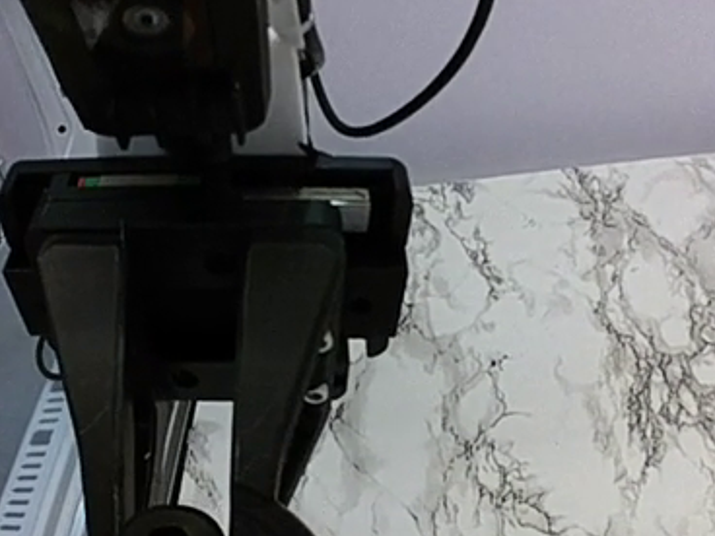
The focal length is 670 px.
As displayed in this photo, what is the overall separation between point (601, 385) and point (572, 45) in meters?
0.382

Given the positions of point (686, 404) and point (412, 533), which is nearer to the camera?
point (412, 533)

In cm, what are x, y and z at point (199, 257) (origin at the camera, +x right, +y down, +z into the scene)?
(-3.4, -0.2, 14.3)

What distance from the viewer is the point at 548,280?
52.2 centimetres

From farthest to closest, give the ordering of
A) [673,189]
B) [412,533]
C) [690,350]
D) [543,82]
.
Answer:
[543,82]
[673,189]
[690,350]
[412,533]

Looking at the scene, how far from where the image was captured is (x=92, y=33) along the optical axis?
0.312 ft

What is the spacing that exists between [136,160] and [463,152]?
0.596 metres

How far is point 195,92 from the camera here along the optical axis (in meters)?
0.114

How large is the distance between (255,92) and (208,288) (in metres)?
0.050

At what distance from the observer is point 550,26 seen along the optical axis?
2.075 feet

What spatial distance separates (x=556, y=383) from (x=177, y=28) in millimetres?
396

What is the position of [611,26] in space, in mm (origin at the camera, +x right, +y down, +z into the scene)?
(263, -251, 631)

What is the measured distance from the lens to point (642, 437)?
390 mm

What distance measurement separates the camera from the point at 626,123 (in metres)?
0.699

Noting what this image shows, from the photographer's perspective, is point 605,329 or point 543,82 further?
point 543,82

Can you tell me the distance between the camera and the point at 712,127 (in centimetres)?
69.9

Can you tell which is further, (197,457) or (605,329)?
(605,329)

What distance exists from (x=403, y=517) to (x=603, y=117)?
509mm

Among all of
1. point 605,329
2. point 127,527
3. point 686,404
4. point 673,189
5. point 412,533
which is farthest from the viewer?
point 673,189

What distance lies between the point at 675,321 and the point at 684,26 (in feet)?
1.176

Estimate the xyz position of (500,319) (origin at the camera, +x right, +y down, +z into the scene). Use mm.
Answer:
(108, 39, 497)

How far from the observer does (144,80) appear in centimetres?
10.9

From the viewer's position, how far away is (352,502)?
388 mm
